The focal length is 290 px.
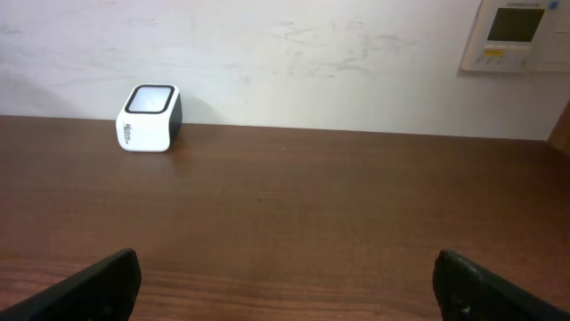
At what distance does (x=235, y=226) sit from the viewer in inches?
14.14

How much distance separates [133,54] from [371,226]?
0.543 metres

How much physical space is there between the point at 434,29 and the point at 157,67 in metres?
0.539

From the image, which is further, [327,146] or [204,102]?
[204,102]

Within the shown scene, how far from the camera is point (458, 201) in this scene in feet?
1.395

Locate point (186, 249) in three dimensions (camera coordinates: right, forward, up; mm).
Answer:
(-107, 323, -100)

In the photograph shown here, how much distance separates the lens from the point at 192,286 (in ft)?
0.924

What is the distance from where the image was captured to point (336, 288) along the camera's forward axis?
0.938 feet

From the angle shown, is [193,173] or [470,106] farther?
[470,106]

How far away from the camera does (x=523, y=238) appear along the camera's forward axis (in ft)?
1.182

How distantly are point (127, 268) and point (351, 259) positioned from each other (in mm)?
273

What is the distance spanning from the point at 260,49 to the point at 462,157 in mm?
439

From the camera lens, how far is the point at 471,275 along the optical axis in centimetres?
7.6

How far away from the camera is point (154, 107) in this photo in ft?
1.686

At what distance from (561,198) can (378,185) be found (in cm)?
28.2

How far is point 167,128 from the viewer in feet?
1.635

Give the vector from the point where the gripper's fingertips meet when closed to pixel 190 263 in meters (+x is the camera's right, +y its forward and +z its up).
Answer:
(-0.098, 0.212, -0.076)

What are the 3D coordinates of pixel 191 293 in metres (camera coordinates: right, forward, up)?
(-0.087, 0.275, -0.128)

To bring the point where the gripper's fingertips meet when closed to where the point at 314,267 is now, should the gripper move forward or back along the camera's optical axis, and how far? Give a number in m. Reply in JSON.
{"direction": "forward", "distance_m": 0.212}

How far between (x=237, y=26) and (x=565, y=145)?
0.714m

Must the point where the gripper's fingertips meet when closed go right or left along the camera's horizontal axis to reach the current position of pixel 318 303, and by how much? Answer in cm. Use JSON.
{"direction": "right", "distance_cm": 3.4}

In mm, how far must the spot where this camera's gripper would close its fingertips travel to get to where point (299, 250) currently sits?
245

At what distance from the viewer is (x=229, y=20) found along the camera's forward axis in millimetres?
534

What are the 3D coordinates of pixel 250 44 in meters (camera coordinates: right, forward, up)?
(-0.061, 0.554, 0.221)

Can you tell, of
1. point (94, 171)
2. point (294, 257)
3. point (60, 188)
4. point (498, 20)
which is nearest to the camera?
point (294, 257)

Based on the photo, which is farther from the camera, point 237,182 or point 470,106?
point 470,106

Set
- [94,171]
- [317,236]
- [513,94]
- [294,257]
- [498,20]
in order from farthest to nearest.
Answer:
[513,94]
[498,20]
[94,171]
[317,236]
[294,257]
